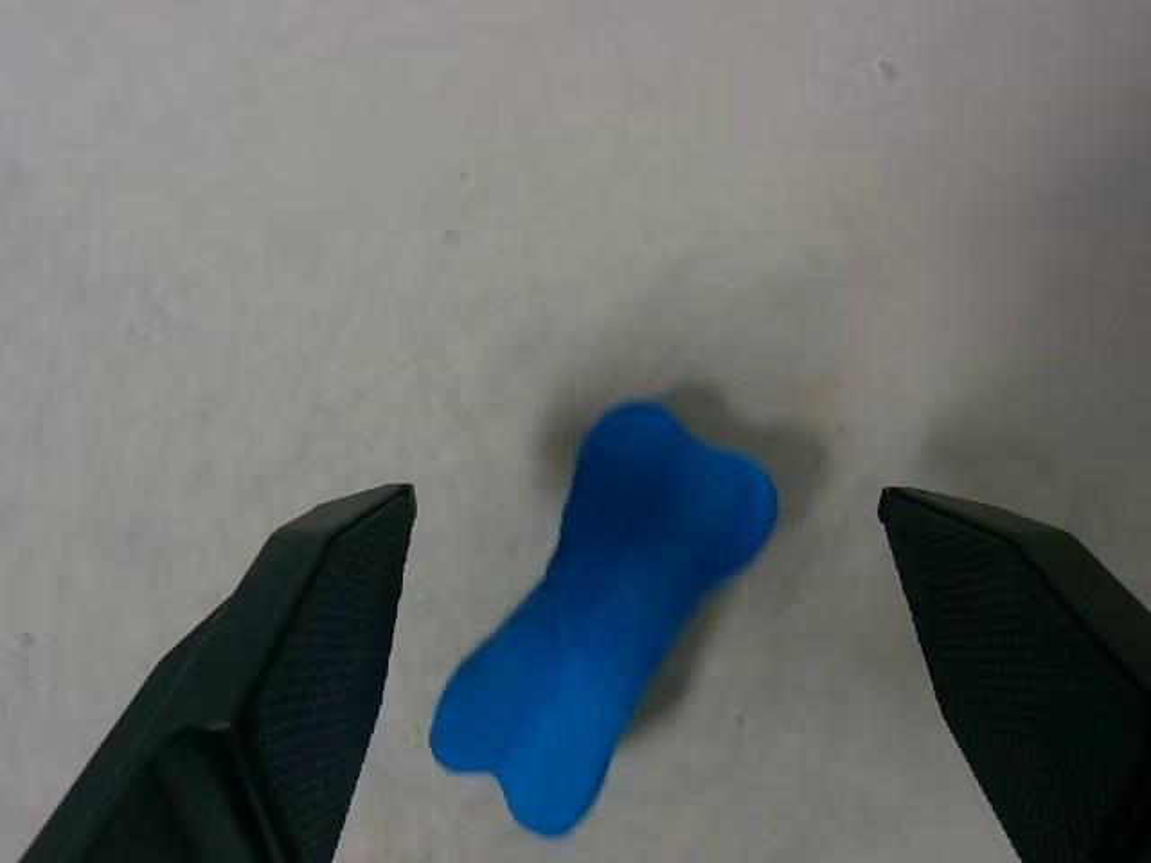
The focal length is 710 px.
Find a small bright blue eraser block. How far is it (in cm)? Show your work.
Location: (669, 513)
Opposite edges: (488, 772), (704, 445)
Size in the image = sqrt((704 - 488)**2 + (772 - 445)**2) = 392 px
Physical size ~ 5.9 cm
Depth = focal length * physical size / size in the image = 710 * 5.9 / 392 = 10.7 cm
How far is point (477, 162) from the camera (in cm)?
13.4
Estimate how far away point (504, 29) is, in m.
0.134
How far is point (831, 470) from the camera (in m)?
0.118
